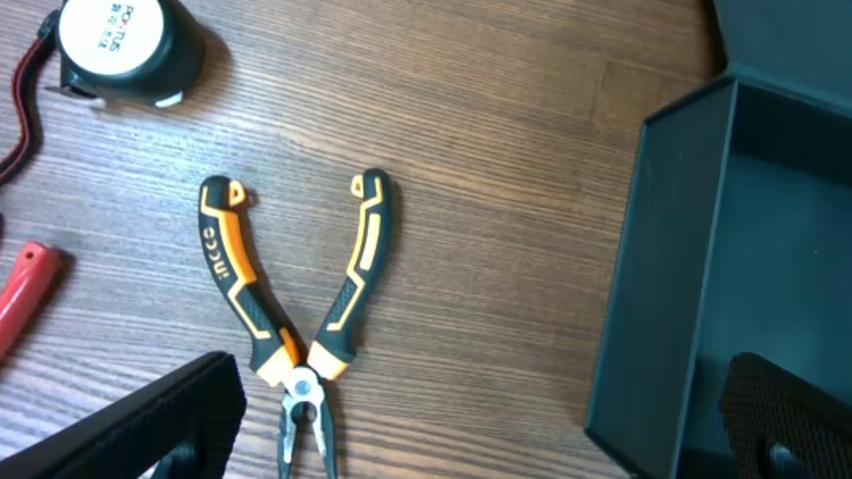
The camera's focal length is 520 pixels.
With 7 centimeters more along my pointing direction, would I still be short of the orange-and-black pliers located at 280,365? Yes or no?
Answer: yes
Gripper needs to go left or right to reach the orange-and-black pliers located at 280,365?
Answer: It's left for the orange-and-black pliers located at 280,365.
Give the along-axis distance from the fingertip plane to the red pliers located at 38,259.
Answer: 4.8 inches or so.
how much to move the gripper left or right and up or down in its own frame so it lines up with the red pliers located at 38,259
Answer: The in-plane displacement from the gripper axis to the red pliers located at 38,259 amounts to 7.9 inches to the left and 2.1 inches down.
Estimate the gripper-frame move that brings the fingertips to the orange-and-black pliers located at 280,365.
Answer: The gripper should go 3.7 inches to the left, 4.0 inches down and 4.2 inches forward.
